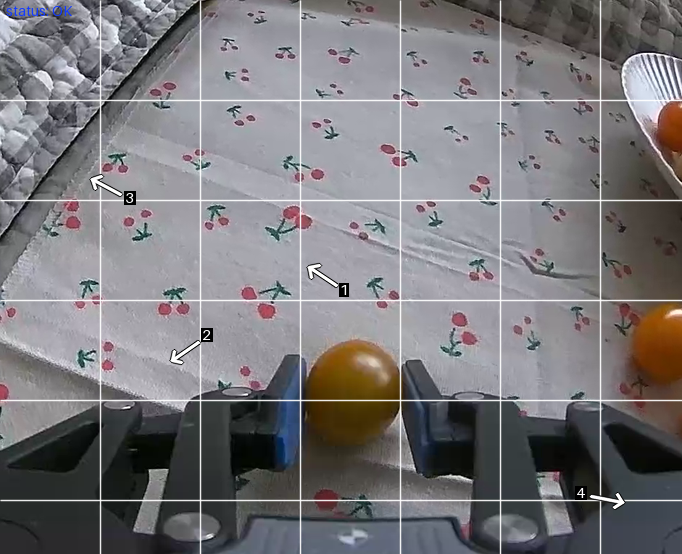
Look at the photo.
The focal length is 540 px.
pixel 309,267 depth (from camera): 7.8 inches
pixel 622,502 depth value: 2.4 inches
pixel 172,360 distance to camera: 6.5 inches
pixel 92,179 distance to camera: 7.7 inches
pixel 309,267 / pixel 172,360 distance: 2.4 inches
